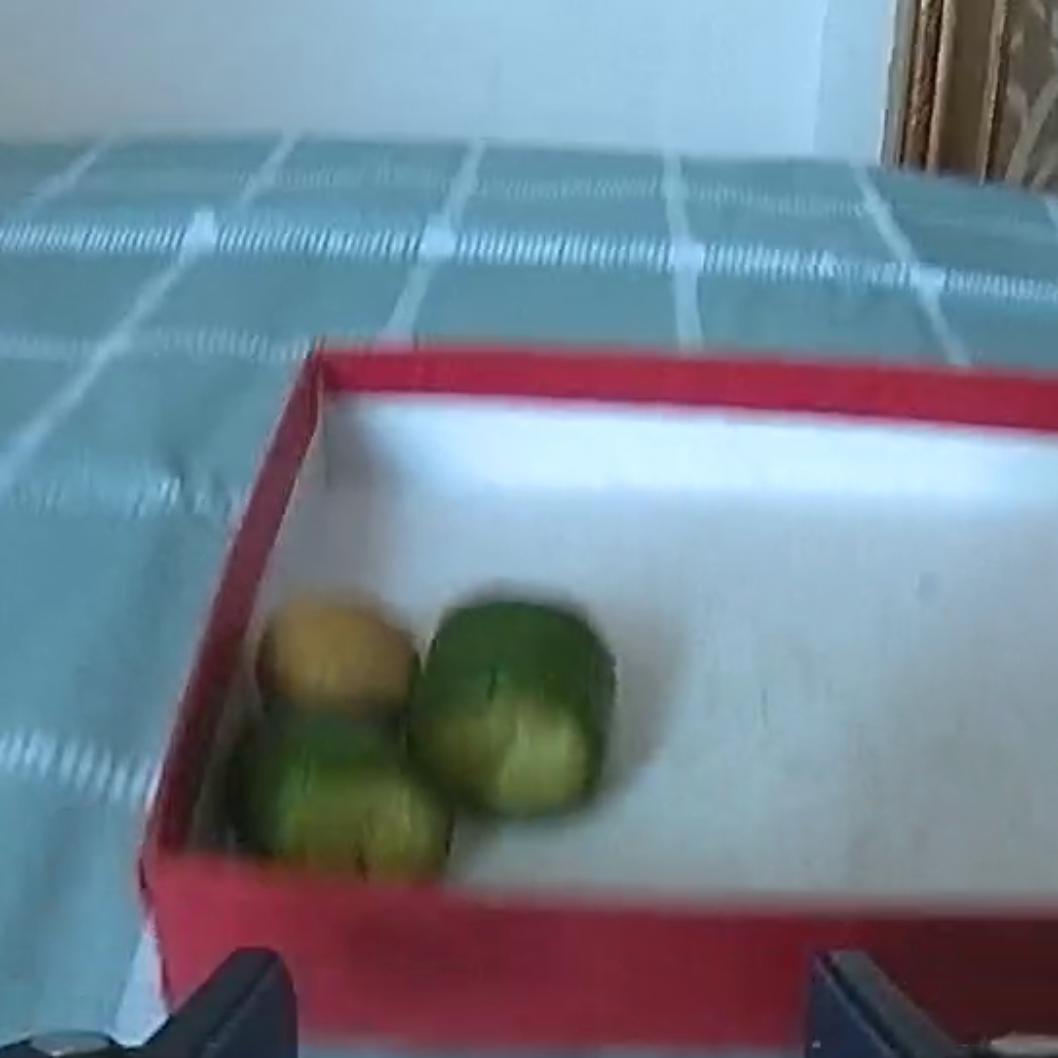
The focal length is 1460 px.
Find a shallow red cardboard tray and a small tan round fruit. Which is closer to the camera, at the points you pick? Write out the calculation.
Shallow red cardboard tray: at (458, 961), depth: about 18.7 cm
Small tan round fruit: at (328, 653), depth: about 24.0 cm
Compare the depths: 18.7 < 24.0
Answer: shallow red cardboard tray
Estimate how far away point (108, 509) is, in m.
0.333
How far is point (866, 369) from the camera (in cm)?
34.2
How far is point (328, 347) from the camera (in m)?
0.334
